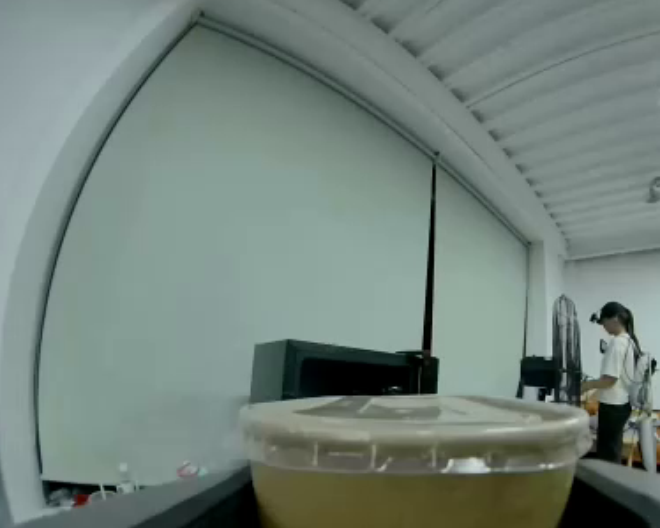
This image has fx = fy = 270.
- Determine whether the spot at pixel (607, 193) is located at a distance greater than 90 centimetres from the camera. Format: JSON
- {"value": true}
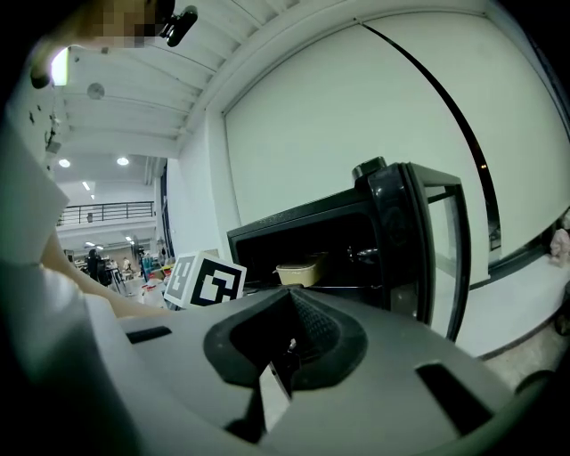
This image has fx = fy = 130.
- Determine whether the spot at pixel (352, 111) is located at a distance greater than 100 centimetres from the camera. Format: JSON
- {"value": false}
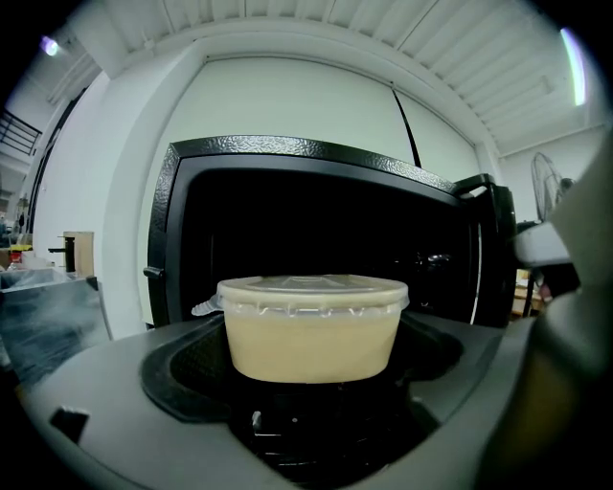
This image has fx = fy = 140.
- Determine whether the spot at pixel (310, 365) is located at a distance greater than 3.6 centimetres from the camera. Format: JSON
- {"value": true}
